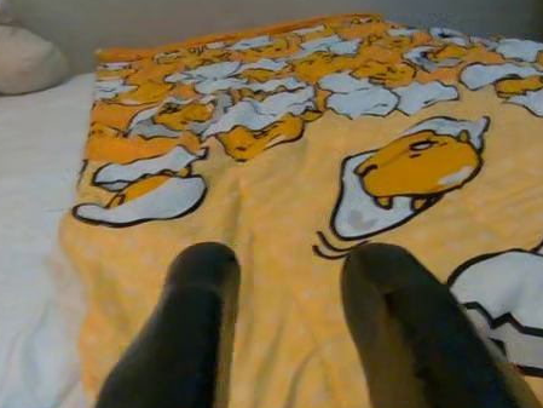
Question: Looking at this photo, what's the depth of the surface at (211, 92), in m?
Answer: 0.864 meters

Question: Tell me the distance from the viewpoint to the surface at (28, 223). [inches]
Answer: 20.4 inches

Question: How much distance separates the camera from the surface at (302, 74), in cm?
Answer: 89.8 centimeters

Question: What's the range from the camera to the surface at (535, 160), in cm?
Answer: 47.7 centimeters

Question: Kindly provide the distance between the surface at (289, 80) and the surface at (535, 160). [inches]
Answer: 19.1 inches

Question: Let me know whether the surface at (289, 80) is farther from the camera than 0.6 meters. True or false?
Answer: true

